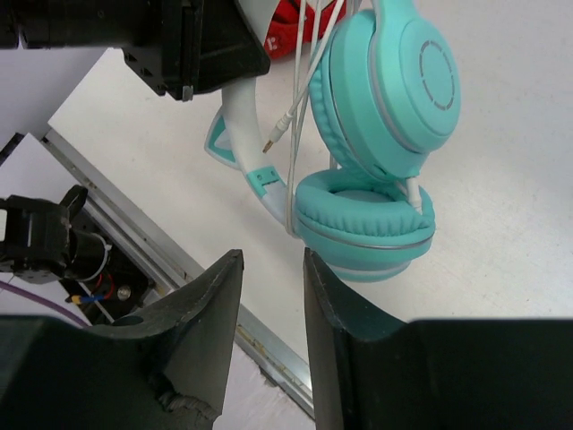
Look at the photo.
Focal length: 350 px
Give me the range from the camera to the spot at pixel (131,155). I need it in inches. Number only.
20.7
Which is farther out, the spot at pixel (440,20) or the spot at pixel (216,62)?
spot at pixel (440,20)
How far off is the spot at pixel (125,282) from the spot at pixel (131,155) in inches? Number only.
7.6
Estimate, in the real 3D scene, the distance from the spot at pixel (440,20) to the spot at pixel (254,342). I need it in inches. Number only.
17.9
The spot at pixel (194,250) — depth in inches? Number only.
17.8
